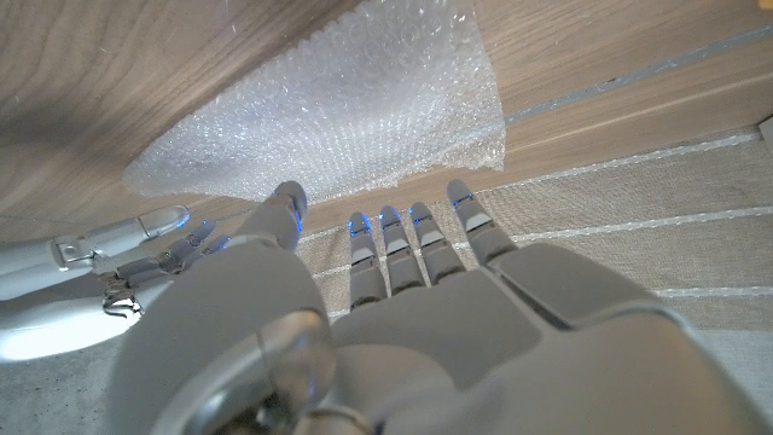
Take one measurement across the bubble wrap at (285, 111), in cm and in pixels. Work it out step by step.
Real span ≈ 32.8 cm
Edge pixels: (165, 133), (492, 75)
Span in pixels = sqrt((492 - 165)^2 + (133 - 75)^2) = 332 px
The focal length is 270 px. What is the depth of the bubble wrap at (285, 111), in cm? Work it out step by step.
Distance = focal length * real span / span in pixels = 270 * 32.8 / 332 = 26.7 cm
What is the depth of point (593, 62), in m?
0.248
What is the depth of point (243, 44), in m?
0.192
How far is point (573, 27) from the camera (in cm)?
20.9
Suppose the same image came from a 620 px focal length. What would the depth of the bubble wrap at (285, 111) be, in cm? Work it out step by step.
Distance = focal length * real span / span in pixels = 620 * 32.8 / 332 = 61.3 cm
